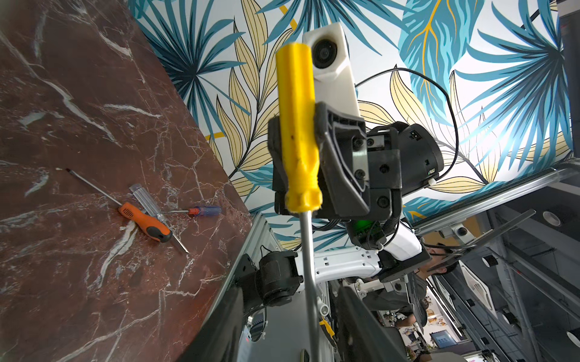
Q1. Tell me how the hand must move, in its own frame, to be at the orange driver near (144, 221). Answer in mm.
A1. 224 millimetres left, 107 millimetres down, 190 millimetres forward

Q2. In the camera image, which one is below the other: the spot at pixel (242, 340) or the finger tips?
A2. the spot at pixel (242, 340)

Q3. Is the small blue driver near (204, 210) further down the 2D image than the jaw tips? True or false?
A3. false

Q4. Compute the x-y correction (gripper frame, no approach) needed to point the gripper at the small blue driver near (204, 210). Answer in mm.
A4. 188 millimetres left, 171 millimetres down

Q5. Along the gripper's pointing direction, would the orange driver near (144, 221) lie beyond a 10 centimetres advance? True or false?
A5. true

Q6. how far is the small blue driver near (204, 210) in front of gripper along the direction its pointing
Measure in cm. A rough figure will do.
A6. 31 centimetres

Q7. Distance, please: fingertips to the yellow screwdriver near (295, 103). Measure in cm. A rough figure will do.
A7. 8 centimetres

